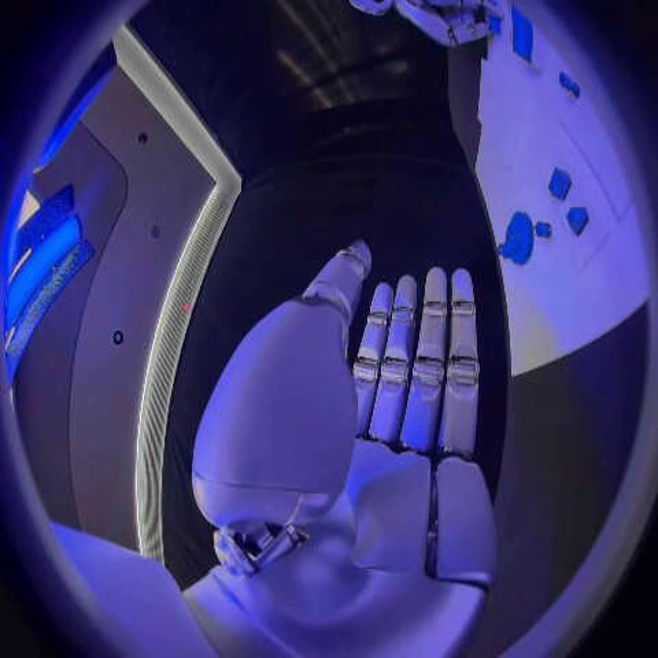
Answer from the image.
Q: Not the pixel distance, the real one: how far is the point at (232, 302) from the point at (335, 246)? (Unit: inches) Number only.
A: 25.1
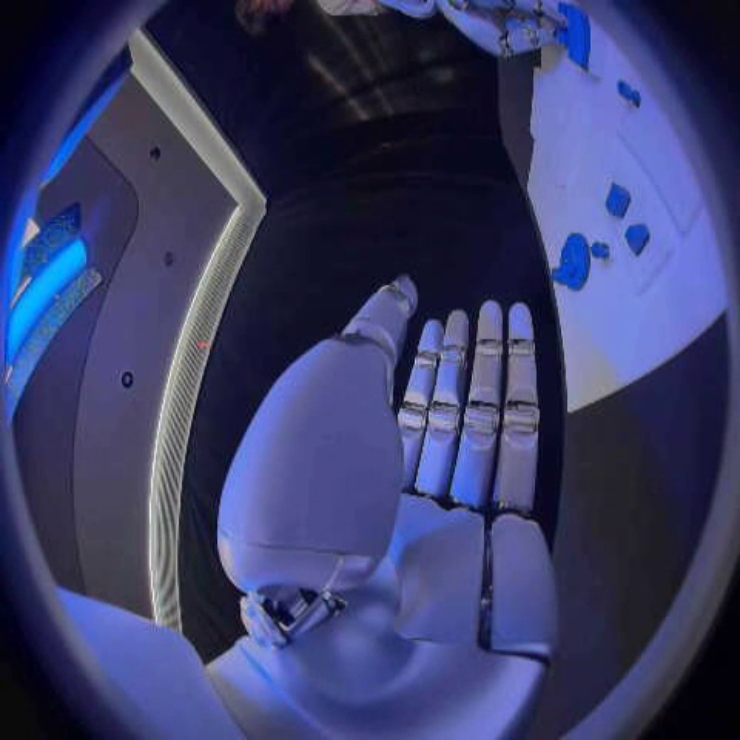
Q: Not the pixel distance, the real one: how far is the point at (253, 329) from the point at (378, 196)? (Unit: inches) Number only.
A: 32.6
